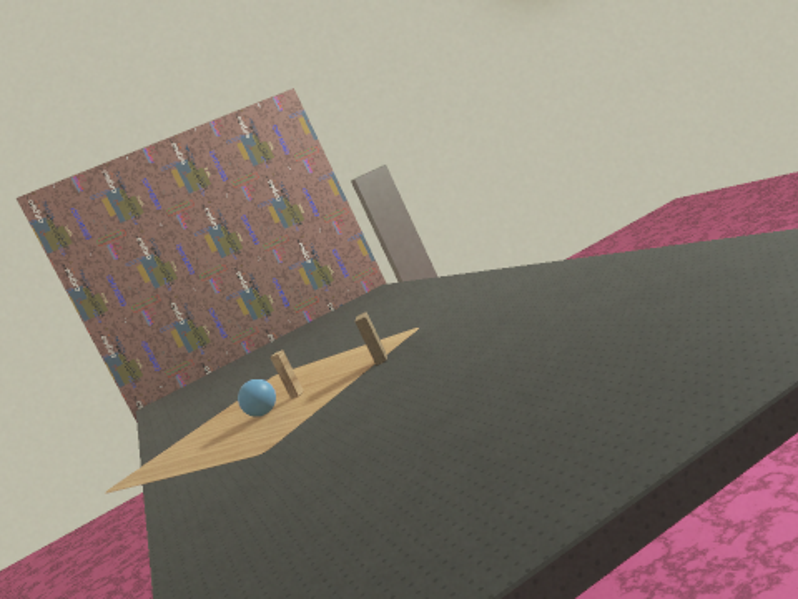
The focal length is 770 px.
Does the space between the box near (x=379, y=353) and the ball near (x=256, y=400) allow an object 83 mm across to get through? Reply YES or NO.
YES

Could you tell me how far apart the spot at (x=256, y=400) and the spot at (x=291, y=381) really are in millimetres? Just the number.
66

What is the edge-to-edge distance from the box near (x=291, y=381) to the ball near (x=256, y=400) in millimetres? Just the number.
18

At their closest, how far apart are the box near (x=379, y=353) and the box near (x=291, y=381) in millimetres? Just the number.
127

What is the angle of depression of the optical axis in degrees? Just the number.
7

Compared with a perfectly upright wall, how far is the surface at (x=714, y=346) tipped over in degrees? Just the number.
90

